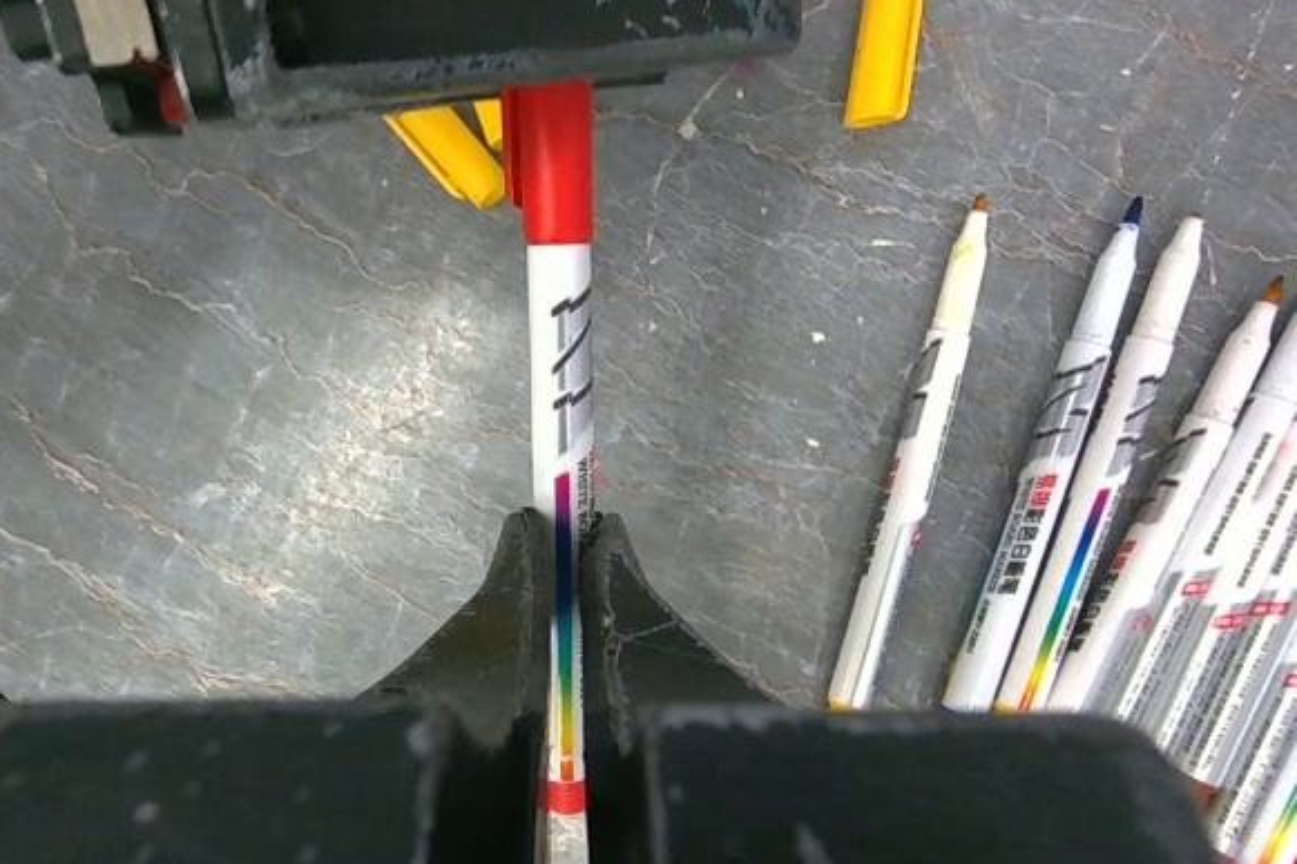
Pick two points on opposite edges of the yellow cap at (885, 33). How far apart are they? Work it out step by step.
Real size ≈ 1.4 cm
Endpoints: (860, 30), (918, 39)
Size in pixels = sqrt((918 - 860)^2 + (39 - 30)^2) = 59 px
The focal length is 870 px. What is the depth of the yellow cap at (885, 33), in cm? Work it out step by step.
Distance = focal length * real size / size in pixels = 870 * 1.4 / 59 = 20.6 cm
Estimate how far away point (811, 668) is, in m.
0.218
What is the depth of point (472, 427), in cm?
22.4
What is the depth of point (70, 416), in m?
0.236
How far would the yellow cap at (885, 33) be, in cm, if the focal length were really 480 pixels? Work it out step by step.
Distance = focal length * real size / size in pixels = 480 * 1.4 / 59 = 11.4 cm
